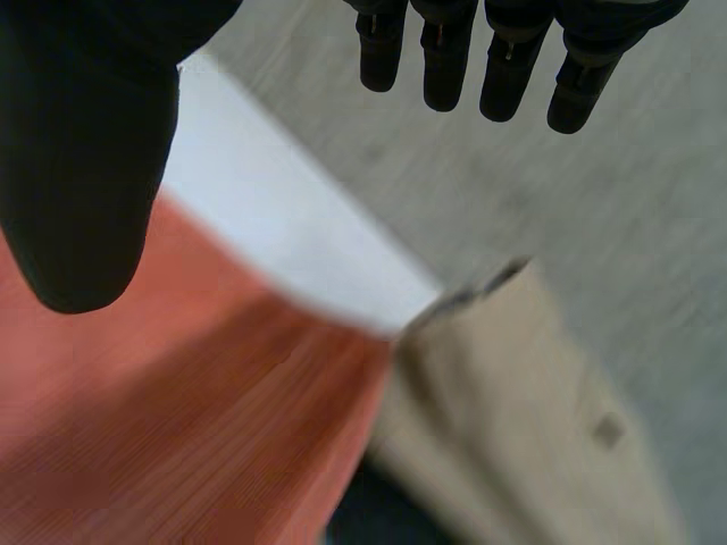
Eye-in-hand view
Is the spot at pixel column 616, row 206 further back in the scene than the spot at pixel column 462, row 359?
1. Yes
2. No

1

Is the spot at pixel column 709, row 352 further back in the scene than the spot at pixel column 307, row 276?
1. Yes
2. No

1

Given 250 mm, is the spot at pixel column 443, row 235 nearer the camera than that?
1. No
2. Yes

1

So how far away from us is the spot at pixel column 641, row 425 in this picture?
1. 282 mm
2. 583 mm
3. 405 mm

2

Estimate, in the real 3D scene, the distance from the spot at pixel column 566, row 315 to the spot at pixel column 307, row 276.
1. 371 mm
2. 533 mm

1

